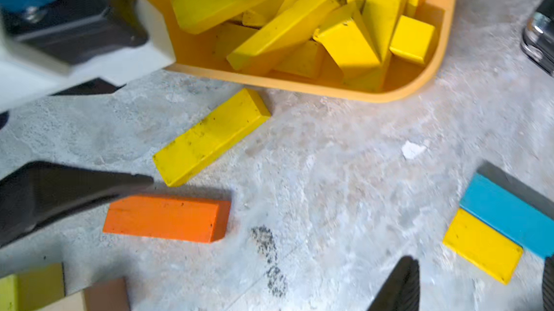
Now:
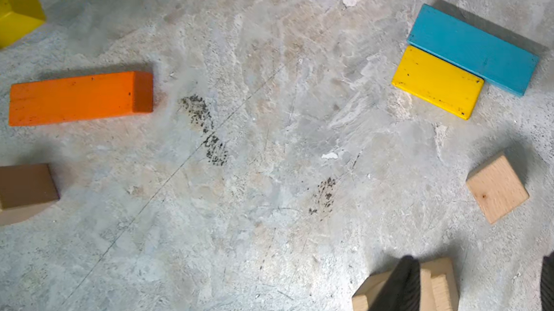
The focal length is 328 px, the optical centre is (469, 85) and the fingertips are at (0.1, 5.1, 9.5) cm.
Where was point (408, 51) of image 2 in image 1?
[459, 213]
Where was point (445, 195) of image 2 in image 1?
out of view
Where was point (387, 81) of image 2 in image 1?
[435, 234]
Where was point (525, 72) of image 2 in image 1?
out of view
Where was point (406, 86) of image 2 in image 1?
[455, 247]
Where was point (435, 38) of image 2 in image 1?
[484, 205]
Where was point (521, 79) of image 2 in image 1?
out of view
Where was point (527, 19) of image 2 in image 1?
out of view
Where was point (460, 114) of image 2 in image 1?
[500, 279]
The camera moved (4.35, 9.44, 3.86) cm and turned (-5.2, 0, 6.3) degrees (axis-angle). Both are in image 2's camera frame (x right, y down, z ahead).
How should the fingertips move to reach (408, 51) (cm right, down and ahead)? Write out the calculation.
In image 1: (459, 213)
Lens distortion: small, but non-square pixels can throw off triangulation
Depth ~ 23.1 cm
Right of the camera = (x - centre x) * depth / focal length = (408 - 469) * 23.1 / 328 = -4.3 cm
Down from the camera = (y - centre y) * depth / focal length = (51 - 85) * 23.1 / 328 = -2.4 cm
From the fingertips = (right, down, depth) - fingertips = (-4.3, -2.4, 23.1) - (0.1, 5.1, 9.5) = (-4.4, -7.5, 13.6) cm
Is that point where the fingertips would close? no
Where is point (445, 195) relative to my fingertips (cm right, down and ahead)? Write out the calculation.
In image 1: out of view, so can't triangulate
Depth ~ 23.3 cm
Right of the camera ~ -1.7 cm
Down from the camera ~ 7.3 cm
From the fingertips = (right, down, depth) - fingertips = (-1.7, 7.3, 23.3) - (0.1, 5.1, 9.5) = (-1.8, 2.2, 13.8) cm
Is that point where the fingertips would close? no
